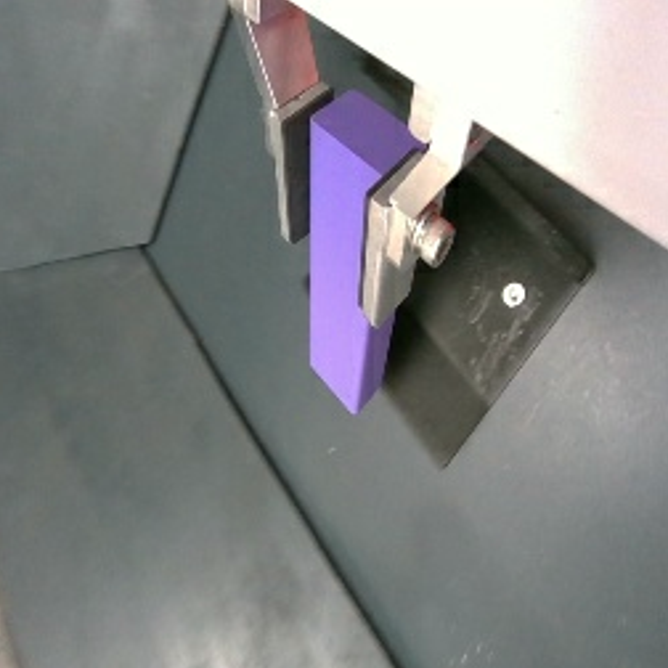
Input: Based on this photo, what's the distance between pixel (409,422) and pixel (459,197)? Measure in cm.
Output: around 10.1 centimetres
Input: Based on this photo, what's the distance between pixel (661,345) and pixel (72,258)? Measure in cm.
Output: around 46.5 centimetres
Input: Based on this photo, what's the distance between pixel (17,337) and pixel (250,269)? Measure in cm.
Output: around 23.1 centimetres
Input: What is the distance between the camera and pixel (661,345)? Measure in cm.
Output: around 20.1 centimetres
